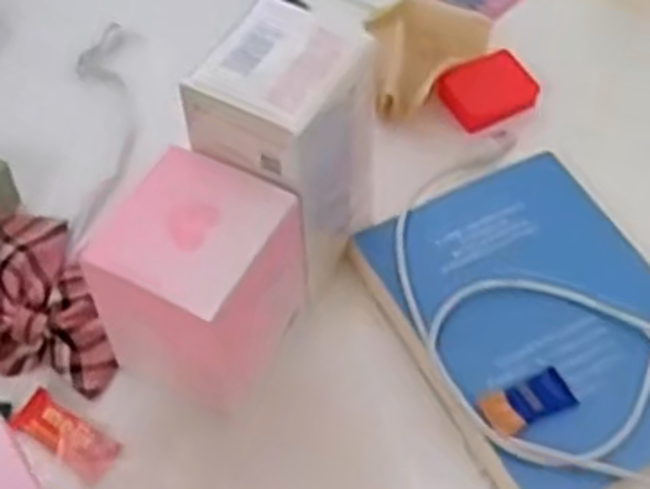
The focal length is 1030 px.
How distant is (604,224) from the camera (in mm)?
640

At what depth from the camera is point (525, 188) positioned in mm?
662

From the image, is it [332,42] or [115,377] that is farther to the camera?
[115,377]

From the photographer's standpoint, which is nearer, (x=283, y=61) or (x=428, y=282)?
(x=283, y=61)

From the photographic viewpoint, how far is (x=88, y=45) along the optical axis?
2.531 feet

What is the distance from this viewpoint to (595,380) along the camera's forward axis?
1.888ft

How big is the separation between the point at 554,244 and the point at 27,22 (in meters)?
0.429

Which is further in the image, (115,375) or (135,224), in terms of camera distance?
(115,375)

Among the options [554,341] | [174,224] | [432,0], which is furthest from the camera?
[432,0]

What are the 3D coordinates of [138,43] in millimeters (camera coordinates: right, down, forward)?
(-139, -150, 773)

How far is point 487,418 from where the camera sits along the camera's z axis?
556 mm

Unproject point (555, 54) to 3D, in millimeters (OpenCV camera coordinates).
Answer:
(165, -135, 736)

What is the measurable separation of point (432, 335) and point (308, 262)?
3.27 inches

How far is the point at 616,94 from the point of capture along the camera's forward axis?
722mm

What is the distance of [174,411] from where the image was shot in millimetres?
595

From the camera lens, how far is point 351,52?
0.546 m

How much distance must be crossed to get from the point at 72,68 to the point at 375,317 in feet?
1.030

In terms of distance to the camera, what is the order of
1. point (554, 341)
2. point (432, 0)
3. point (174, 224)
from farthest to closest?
point (432, 0)
point (554, 341)
point (174, 224)

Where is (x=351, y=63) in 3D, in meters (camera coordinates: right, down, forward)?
(0.014, -0.095, 0.545)

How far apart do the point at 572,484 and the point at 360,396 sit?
0.416ft

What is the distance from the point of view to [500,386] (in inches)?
22.43

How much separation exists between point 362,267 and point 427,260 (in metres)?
0.041

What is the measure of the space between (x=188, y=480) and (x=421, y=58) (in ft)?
1.102
